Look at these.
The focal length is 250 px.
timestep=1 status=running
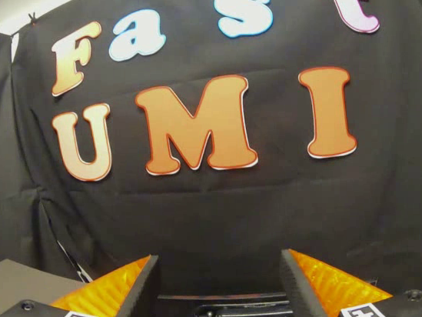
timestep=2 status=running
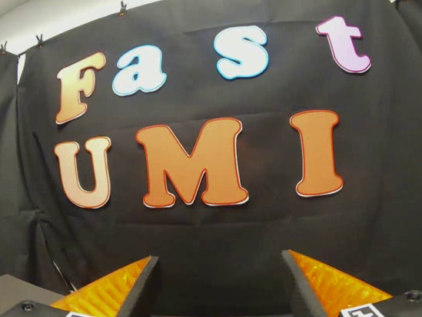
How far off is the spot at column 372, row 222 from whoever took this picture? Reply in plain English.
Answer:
Relative to the camera, the spot at column 372, row 222 sits at a depth of 0.76 m.
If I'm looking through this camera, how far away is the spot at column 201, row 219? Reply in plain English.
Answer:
The spot at column 201, row 219 is at a depth of 0.88 m.
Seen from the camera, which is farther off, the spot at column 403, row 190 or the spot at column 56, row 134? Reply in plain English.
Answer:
Given the spot at column 403, row 190 and the spot at column 56, row 134, the farther one from the lens is the spot at column 56, row 134.
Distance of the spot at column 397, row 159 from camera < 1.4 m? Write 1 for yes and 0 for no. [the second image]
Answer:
1
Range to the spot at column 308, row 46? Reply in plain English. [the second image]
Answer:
From the look of it, the spot at column 308, row 46 is 0.84 m from the camera.
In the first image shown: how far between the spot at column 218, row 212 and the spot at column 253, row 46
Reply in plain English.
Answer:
The 3D distance between the spot at column 218, row 212 and the spot at column 253, row 46 comes to 0.67 m.
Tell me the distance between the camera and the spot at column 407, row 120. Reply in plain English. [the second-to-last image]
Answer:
The spot at column 407, row 120 lies at roughly 0.68 m from the camera.
